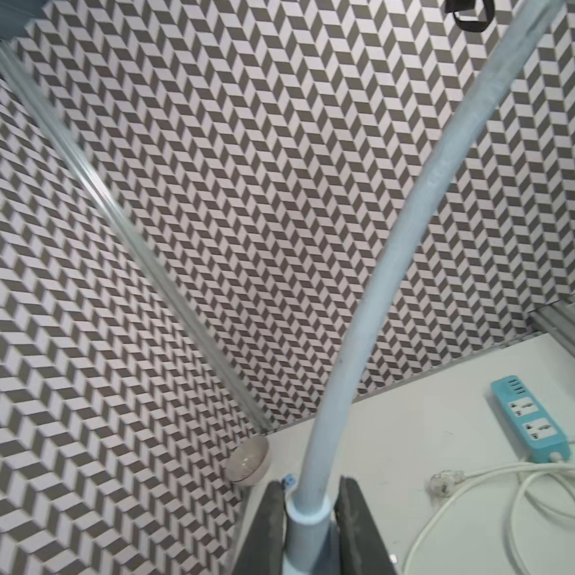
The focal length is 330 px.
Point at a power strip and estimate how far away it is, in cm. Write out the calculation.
Location: (529, 418)
Endpoints: (505, 377), (552, 454)
Span in pixels = √((552 - 505)² + (454 - 377)²) = 90 px
Actual span ≈ 13.9 cm
Depth = focal length · actual span / span in pixels = 330 · 13.9 / 90 = 51.0 cm
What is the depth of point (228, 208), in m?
0.704
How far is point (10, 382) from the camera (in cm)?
41.7
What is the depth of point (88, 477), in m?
0.461
